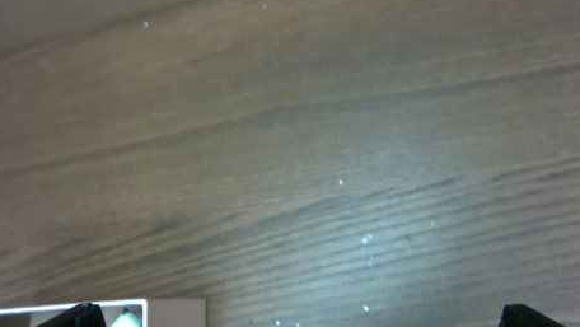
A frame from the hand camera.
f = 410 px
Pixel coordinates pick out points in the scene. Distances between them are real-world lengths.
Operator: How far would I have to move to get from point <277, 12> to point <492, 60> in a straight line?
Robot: roughly 22.1 cm
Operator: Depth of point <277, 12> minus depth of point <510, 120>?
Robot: roughly 8.8 cm
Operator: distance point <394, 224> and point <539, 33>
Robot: roughly 22.2 cm
